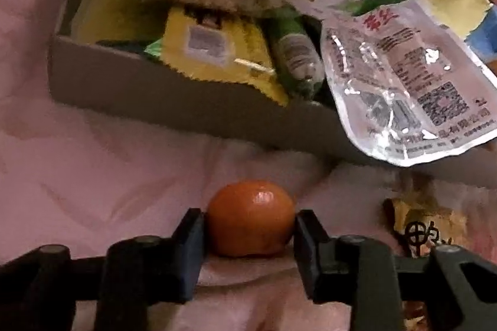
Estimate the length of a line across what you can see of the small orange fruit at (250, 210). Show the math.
Actual size ~ 2.5 cm
Edges: (250, 180), (250, 255)
Apparent size = 255 - 180 = 75 px
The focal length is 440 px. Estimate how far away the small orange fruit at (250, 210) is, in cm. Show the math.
Depth = focal length * actual size / apparent size = 440 * 2.5 / 75 = 14.7 cm
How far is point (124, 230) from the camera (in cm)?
14.9
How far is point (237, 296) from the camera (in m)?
0.152
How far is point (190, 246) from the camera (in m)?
0.117
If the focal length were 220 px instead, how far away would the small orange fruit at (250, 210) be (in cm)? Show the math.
Depth = focal length * actual size / apparent size = 220 * 2.5 / 75 = 7.3 cm
